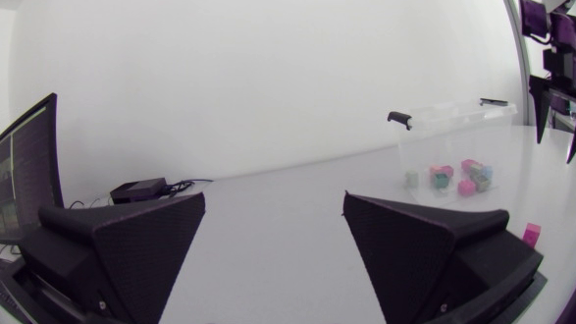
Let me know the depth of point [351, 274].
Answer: 0.28m.
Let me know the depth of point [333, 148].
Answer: 0.79m.
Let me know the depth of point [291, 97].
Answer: 0.74m.
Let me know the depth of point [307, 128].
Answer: 0.77m.
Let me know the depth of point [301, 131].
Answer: 0.77m.
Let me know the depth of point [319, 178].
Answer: 0.66m.
